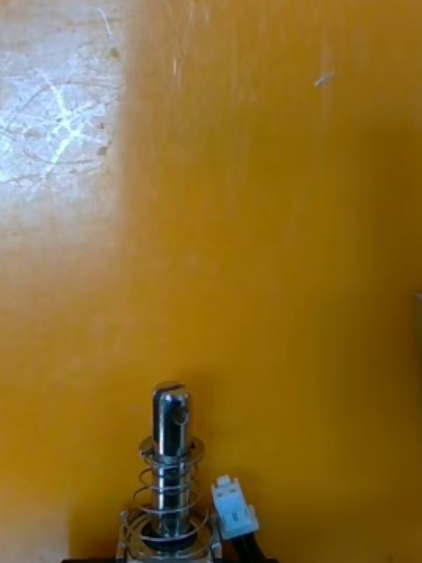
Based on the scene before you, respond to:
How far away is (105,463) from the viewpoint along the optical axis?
10.0 cm

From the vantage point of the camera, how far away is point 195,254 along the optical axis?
0.09 meters

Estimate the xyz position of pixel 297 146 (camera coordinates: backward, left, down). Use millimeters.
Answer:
(-89, -12, -19)

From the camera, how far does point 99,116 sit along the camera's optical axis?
8.9cm

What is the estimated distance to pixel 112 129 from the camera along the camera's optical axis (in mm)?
89

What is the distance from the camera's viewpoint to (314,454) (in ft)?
0.32

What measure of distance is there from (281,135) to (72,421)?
0.180 ft

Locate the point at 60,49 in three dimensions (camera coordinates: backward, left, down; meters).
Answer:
(-0.087, 0.022, -0.033)

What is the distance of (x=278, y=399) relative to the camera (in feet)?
0.32

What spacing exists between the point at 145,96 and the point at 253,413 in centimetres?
5.1

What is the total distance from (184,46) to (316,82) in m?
0.02

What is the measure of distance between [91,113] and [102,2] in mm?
15

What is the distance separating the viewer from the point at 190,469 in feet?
0.31

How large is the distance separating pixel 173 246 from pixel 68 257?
16 millimetres

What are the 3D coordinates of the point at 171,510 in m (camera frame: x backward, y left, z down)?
(-0.094, 0.006, 0.035)

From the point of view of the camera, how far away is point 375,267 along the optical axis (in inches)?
3.64

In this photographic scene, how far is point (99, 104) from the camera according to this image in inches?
3.48
